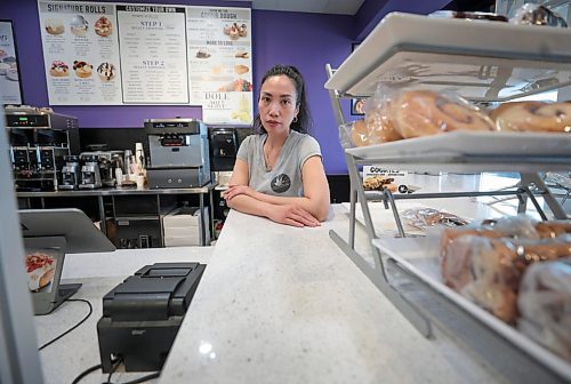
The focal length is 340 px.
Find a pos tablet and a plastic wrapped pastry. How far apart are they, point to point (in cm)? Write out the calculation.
Pos tablet: at (54, 250), depth ≈ 75.3 cm
Plastic wrapped pastry: at (435, 114), depth ≈ 45.6 cm
Gap across the image ≈ 75.2 cm
Depth gap = 75.3 - 45.6 = 29.7 cm
Distance = √(gap across the image² + depth gap²) = √(75.2² + 29.7²) = 80.9 cm
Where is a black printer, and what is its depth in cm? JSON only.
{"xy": [146, 314], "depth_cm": 57.5}
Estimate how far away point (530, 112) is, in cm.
47.6
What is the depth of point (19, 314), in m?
0.326
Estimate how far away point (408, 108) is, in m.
0.482
